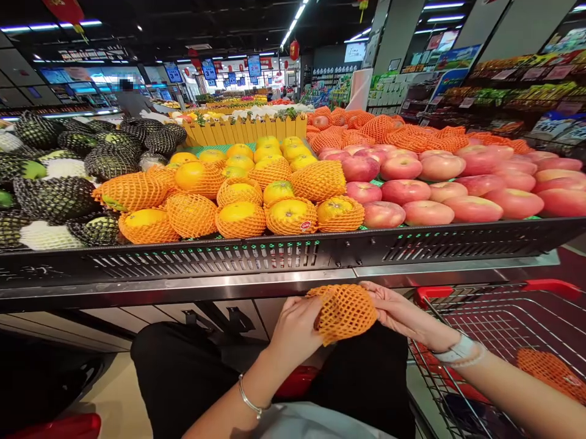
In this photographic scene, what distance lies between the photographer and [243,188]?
0.348m

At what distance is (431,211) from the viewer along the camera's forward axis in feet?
1.201

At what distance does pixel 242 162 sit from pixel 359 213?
1.110 feet

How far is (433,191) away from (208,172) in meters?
0.471

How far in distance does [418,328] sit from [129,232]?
48.2 centimetres

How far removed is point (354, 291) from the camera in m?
0.301

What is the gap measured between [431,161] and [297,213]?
0.393 m

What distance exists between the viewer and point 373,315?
298mm

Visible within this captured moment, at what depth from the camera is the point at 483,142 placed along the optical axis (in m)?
0.675

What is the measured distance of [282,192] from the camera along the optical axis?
0.364 meters

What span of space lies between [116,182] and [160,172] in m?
0.092

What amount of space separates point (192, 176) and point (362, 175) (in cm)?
35.5

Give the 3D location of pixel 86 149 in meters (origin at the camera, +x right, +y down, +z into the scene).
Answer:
(-0.508, -0.228, 0.425)

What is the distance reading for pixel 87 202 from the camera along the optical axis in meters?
0.305

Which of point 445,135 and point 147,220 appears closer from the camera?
point 147,220

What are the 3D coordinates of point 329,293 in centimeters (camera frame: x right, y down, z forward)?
(5.0, 13.9, 27.8)

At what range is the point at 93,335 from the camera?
2.233 feet

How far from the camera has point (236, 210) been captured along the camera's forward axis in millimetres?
302

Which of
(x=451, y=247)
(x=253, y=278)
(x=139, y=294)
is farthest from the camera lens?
(x=139, y=294)

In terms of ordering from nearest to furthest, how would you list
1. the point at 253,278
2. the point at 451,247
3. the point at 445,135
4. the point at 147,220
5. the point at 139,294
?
the point at 147,220 → the point at 451,247 → the point at 445,135 → the point at 253,278 → the point at 139,294

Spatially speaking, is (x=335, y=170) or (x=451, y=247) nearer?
(x=335, y=170)

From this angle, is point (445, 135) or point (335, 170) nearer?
point (335, 170)

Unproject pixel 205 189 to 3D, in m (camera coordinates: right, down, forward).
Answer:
(-0.168, -0.075, 0.353)
